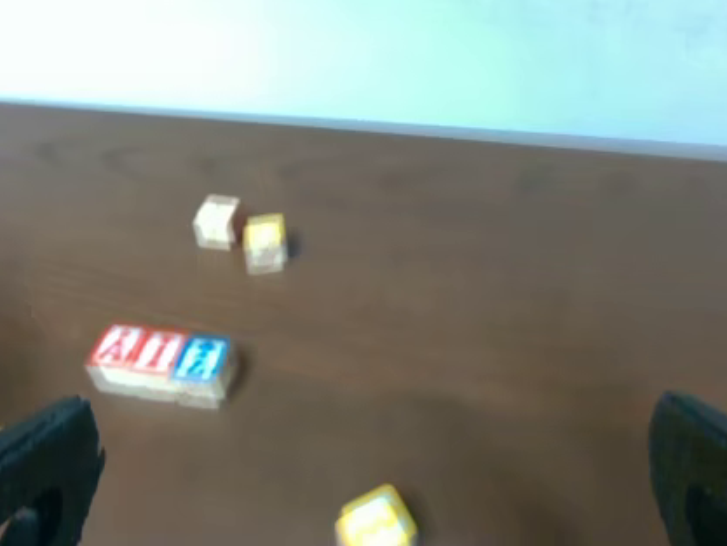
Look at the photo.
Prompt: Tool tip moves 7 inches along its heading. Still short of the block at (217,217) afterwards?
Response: Yep

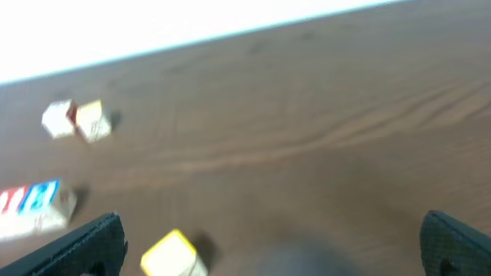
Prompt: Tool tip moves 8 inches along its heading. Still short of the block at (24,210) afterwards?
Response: Nope

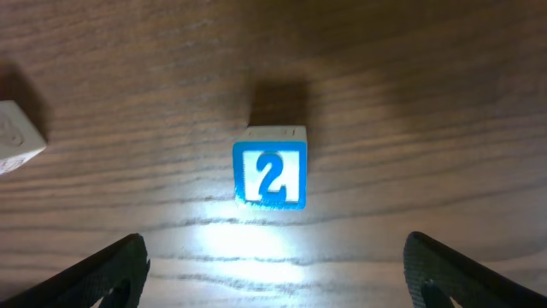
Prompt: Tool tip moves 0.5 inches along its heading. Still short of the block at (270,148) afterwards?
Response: Yep

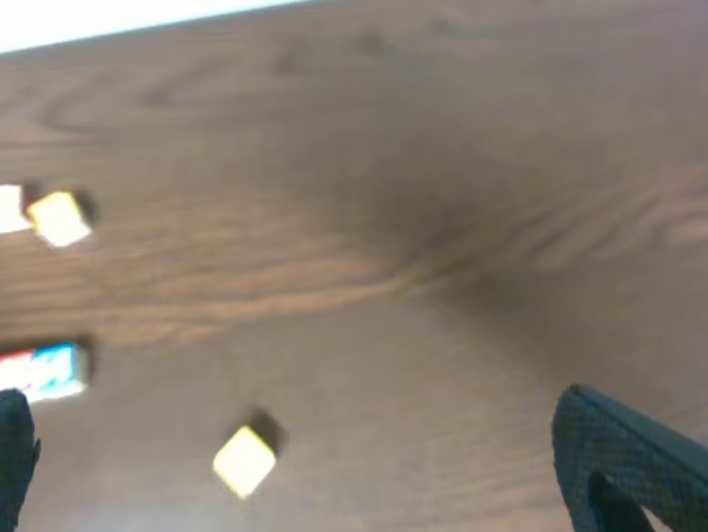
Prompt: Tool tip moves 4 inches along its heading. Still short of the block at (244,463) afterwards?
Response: Yep

